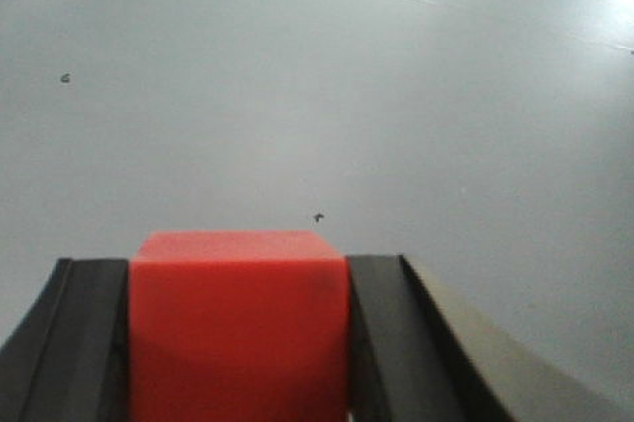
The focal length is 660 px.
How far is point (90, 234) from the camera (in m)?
1.34
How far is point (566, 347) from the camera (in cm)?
116.7
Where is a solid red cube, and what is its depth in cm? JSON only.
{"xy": [240, 311], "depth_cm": 10.5}
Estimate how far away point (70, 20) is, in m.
1.88
